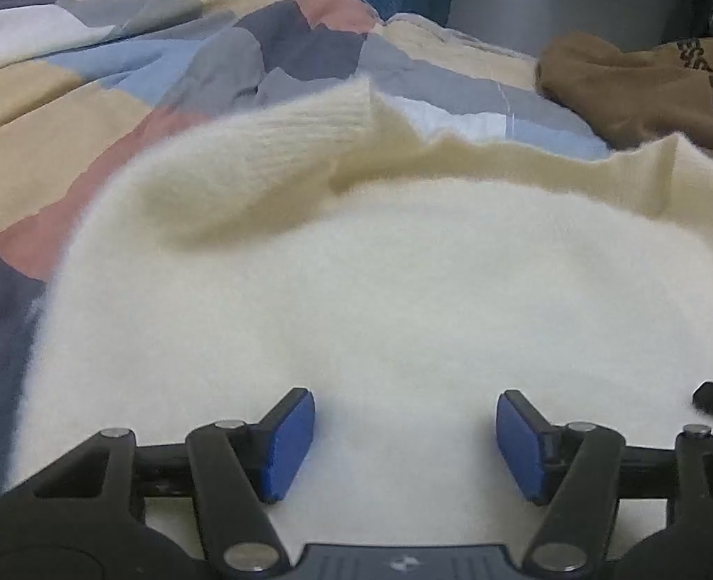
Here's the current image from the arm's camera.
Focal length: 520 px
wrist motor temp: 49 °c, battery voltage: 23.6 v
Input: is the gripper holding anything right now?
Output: no, its jaws are open with nothing gripped between them.
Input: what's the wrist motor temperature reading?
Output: the wrist motor is at 49 °c.
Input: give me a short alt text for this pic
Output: open robot gripper over fuzzy fabric on a bed
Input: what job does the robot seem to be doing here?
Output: handling or folding laundry
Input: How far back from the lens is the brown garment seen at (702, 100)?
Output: 47.3 cm
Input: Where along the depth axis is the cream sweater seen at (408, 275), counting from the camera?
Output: 21.9 cm
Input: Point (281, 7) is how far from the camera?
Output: 64.1 cm
